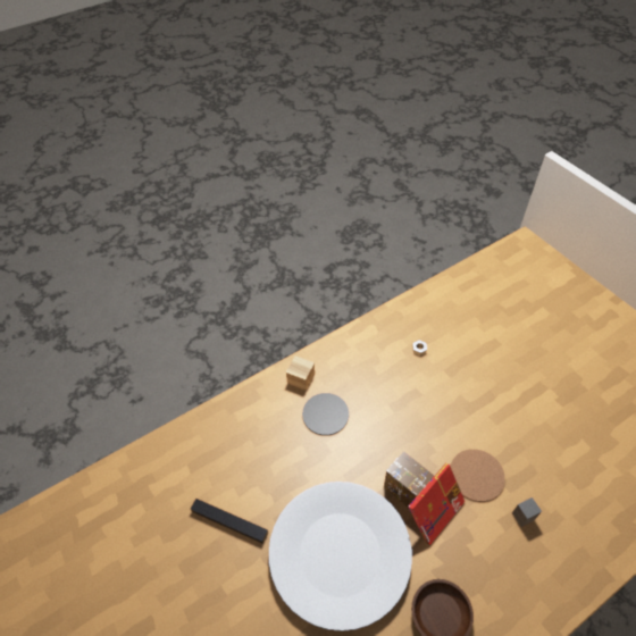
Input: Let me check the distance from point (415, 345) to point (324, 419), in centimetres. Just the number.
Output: 24
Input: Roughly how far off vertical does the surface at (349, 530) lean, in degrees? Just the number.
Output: 90
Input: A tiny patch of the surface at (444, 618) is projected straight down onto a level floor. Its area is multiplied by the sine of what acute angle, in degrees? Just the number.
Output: 90
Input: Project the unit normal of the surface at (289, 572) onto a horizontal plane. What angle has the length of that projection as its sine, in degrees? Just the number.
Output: 23
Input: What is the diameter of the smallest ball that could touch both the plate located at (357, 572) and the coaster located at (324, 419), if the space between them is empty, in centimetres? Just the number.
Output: 10
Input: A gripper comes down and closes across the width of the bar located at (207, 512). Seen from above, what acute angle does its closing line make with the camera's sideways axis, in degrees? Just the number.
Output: 65
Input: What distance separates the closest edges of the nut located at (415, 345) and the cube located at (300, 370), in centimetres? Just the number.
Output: 20
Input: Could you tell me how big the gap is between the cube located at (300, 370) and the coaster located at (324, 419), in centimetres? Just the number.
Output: 2
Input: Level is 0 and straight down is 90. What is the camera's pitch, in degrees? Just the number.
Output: 52
